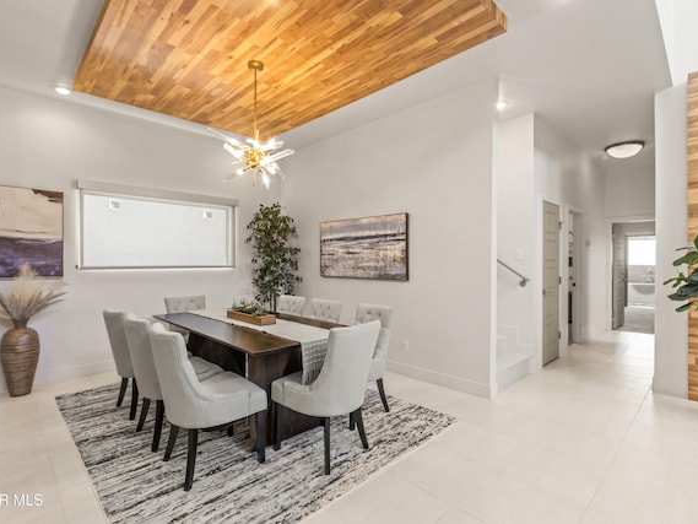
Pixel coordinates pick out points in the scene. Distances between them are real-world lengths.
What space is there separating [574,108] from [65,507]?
5.71 metres

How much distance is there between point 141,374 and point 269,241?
314 cm

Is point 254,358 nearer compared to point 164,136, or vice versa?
point 254,358

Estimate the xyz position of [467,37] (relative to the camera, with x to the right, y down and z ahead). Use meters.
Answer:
(0.92, -1.74, 2.80)

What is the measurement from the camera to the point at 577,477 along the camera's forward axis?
226 centimetres

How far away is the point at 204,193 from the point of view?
5.25 metres

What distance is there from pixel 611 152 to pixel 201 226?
613cm

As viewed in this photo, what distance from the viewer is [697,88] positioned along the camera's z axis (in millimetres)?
3476

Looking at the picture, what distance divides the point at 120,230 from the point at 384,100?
144 inches

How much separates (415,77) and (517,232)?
2.26 m

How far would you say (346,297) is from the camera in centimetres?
507

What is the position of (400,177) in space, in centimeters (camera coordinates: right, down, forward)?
(62, -102, 436)

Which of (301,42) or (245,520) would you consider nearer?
(245,520)

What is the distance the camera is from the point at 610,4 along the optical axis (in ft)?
8.20

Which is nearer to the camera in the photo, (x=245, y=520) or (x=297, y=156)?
(x=245, y=520)

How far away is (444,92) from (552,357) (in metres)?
3.77

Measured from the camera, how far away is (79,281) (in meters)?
4.26

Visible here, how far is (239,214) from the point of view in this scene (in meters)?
5.62

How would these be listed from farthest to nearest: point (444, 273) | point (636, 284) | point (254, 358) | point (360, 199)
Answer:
1. point (636, 284)
2. point (360, 199)
3. point (444, 273)
4. point (254, 358)

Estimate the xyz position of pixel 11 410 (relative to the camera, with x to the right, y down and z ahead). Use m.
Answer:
(-3.07, 1.35, 3.30)

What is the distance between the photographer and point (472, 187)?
370 centimetres

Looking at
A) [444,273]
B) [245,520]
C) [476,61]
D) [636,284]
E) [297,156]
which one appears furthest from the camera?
[636,284]

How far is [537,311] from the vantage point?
4496 mm
